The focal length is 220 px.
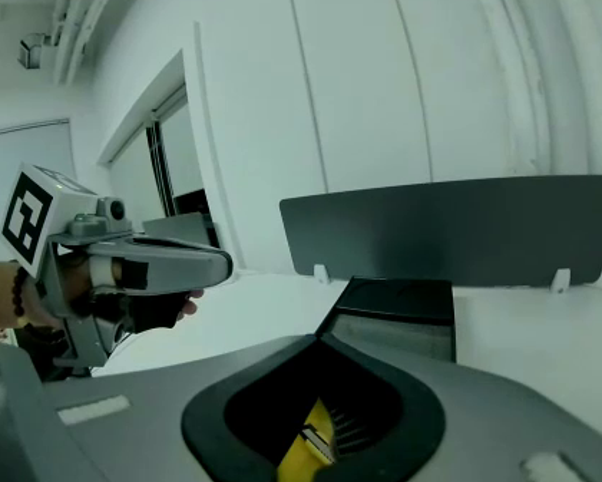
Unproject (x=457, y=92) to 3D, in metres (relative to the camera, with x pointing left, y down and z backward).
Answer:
(-0.368, -0.351, -0.371)

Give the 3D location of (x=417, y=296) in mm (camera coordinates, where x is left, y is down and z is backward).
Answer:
(-202, 99, -342)

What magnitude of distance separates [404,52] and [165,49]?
45.69 inches

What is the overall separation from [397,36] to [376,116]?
0.226 m

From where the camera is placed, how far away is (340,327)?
34.5 cm

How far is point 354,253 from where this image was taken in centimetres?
53.6

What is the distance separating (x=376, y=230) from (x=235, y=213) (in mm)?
611

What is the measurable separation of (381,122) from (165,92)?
4.402 ft

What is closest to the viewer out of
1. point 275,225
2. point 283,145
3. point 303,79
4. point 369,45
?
point 369,45

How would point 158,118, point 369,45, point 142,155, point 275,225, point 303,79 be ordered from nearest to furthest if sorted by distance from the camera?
point 369,45, point 303,79, point 275,225, point 158,118, point 142,155

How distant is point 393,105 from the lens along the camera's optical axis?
462 millimetres

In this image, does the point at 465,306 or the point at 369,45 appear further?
the point at 369,45

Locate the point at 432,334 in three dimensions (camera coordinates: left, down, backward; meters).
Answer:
(-0.190, 0.141, -0.273)

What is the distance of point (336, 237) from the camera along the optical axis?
0.547m

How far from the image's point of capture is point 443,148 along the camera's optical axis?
0.439 m

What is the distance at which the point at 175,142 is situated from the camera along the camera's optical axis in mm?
1257

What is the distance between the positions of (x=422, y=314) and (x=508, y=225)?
26.3cm

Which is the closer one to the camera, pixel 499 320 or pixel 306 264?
pixel 499 320

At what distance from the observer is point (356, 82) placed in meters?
0.484

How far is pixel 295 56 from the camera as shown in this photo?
535 mm

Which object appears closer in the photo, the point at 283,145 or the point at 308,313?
the point at 308,313

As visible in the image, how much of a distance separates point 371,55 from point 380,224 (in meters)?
0.450

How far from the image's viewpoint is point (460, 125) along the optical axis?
0.397 meters
